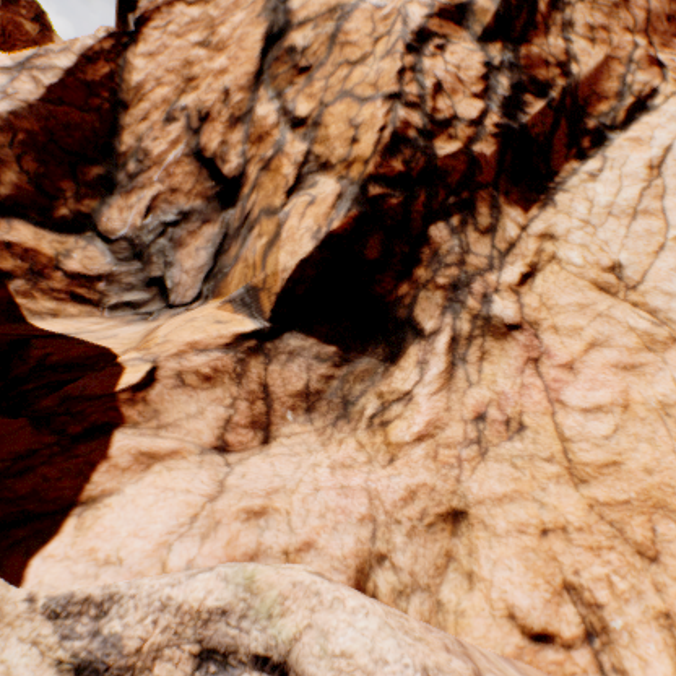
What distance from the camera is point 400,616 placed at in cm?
473

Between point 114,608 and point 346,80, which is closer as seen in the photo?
point 114,608

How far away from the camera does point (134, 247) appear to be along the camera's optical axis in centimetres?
1552

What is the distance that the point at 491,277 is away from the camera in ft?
38.1

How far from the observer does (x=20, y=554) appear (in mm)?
6409

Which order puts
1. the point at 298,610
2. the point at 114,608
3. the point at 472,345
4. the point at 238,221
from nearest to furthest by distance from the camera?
1. the point at 298,610
2. the point at 114,608
3. the point at 472,345
4. the point at 238,221

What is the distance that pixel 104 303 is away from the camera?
14.6 metres

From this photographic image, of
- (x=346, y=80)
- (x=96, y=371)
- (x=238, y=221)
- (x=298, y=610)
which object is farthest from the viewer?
(x=238, y=221)

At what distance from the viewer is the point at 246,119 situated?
14.5 m

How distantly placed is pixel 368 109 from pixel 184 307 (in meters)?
6.55

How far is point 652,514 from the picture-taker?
26.6ft

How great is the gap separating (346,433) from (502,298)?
4474 millimetres

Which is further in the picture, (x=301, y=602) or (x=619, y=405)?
(x=619, y=405)

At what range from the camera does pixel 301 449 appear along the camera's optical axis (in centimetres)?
972

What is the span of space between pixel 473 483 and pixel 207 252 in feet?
30.6

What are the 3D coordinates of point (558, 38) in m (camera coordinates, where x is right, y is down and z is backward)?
(5.93, -7.89, -14.26)

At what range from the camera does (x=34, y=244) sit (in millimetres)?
14109

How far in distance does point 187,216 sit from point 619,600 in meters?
13.4

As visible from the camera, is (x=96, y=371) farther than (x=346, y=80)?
No

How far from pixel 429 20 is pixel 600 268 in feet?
24.0

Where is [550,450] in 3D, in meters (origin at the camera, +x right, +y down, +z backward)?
(3.88, 2.08, -9.02)

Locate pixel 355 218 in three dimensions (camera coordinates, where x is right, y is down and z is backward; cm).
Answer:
(42, -252, -1157)

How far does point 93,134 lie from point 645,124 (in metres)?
15.4
